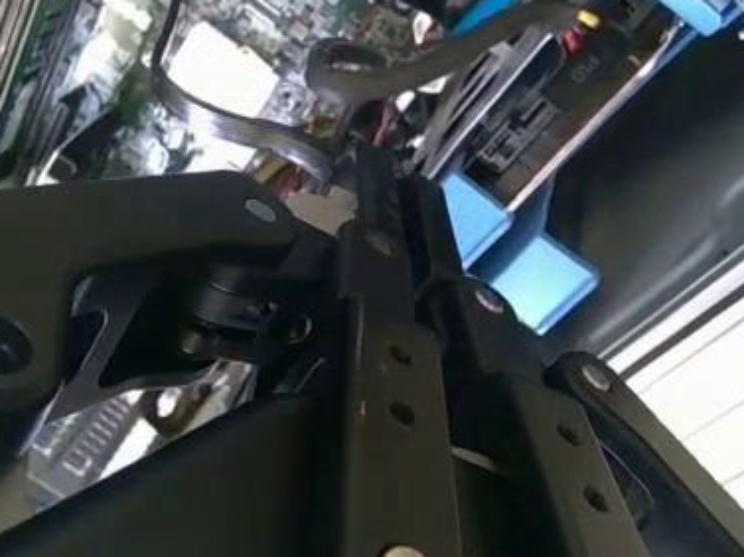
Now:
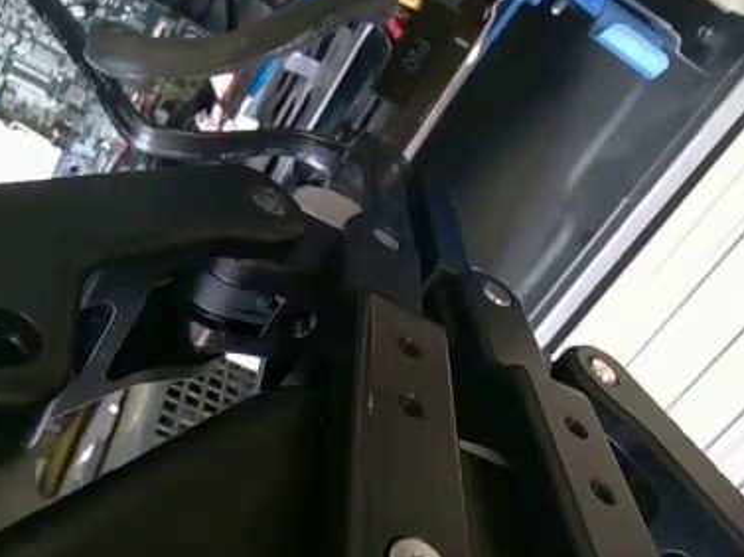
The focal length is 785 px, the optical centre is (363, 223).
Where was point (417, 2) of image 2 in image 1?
[595, 22]
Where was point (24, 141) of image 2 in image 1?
[249, 64]
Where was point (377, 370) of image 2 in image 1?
on the gripper
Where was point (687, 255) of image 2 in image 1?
out of view
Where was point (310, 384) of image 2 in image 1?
on the gripper
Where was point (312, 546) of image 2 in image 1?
on the gripper
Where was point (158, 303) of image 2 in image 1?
on the gripper
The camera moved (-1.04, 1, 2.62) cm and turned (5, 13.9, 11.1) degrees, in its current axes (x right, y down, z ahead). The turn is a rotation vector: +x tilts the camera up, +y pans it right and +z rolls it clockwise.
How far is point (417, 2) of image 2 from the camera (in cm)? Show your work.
Same point in image 1: (595, 22)
Lens distortion: small
With the camera's turn undone = (595, 22) rotated by (-5, -13.9, -11.1) degrees = (363, 78)
Shift in y = 78 - 2 = 76 px
Pixels from centre = 78 - 223 = -145 px
Depth = (focal length * move down - pixels from centre * move ahead) / shift = (785 * 1 - (-145) * 2.62) / 76 = (785 - (-379.9)) / 76 = 1164.9 / 76 = 15.3 cm
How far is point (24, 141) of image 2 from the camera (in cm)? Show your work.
Same point in image 1: (249, 64)
Lens distortion: small
With the camera's turn undone = (249, 64) rotated by (-5, -13.9, -11.1) degrees = (23, 171)
Shift in y = 171 - 141 = 30 px
Pixels from centre = 171 - 223 = -52 px
Depth = (focal length * move down - pixels from centre * move ahead) / shift = (785 * 1 - (-52) * 2.62) / 30 = (785 - (-136.24)) / 30 = 921.24 / 30 = 30.7 cm
